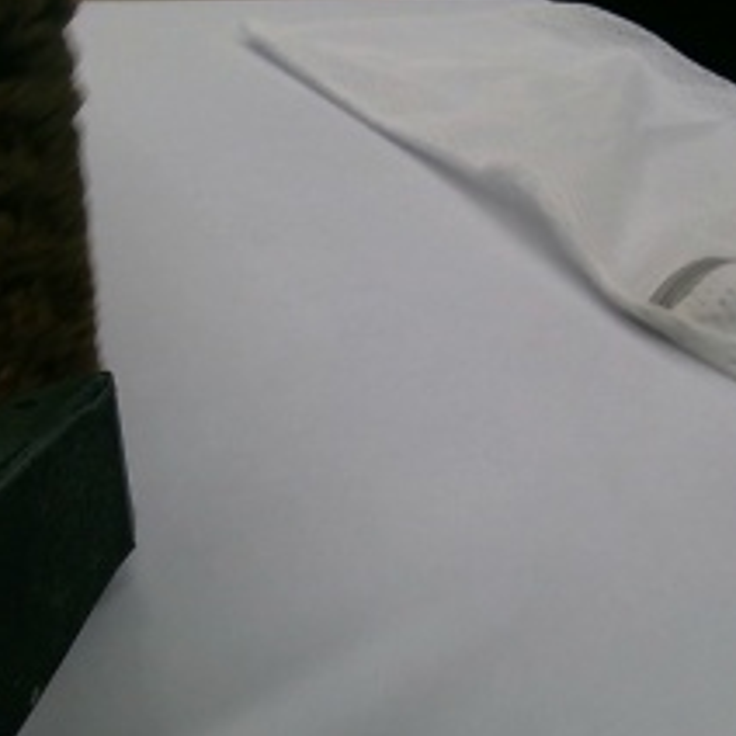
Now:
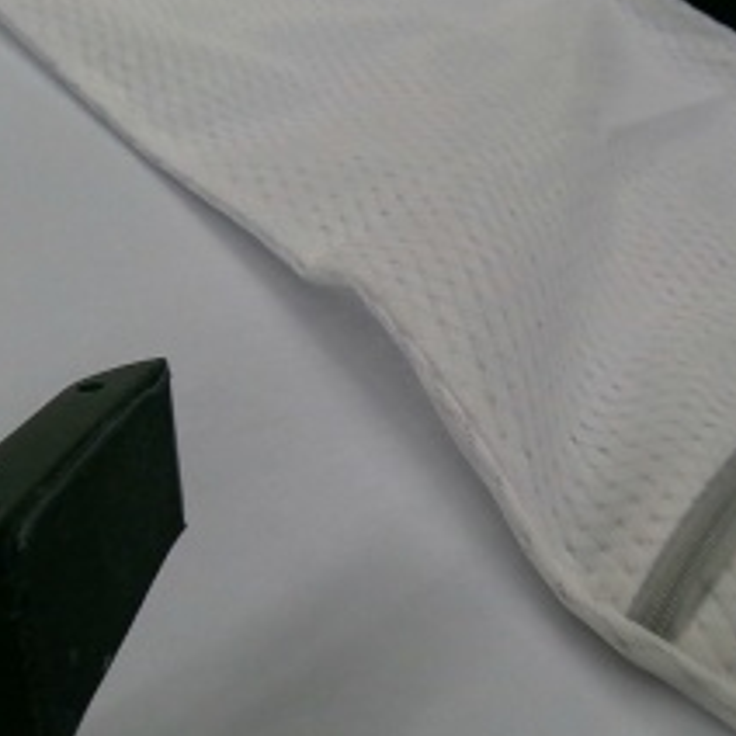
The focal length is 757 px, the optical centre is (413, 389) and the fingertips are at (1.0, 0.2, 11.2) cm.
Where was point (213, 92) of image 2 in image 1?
[404, 97]
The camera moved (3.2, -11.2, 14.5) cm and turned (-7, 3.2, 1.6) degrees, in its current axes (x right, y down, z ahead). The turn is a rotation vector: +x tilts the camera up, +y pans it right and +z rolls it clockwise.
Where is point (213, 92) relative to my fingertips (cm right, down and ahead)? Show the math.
Same point in image 1: (404, 97)
Lens distortion: small
Corrected for the turn = (404, 97) rotated by (7, -3.2, -1.6) degrees = (350, -15)
Disparity in x = 350 − 213 = 137 px
Pixels from centre = 350 − 413 = -63 px
Depth = (focal length × move right − pixels from centre × move ahead) / disparity = (757 × 3.2 − (-63) × 14.5) / 137 = (2422.4 − (-913.5)) / 137 = 3335.9 / 137 = 24.3 cm
Right of the camera = (x − centre x) × depth / focal length = (213 − 413) × 24.3 / 757 = -6.4 cm
Down from the camera = (y − centre y) × depth / focal length = (92 − 389) × 24.3 / 757 = -9.5 cm
From the fingertips = (right, down, depth) − fingertips = (-6.4, -9.5, 24.3) − (1.0, 0.2, 11.2) = (-7.4, -9.7, 13.1) cm
If I closed now, would that point be between the fingertips? no
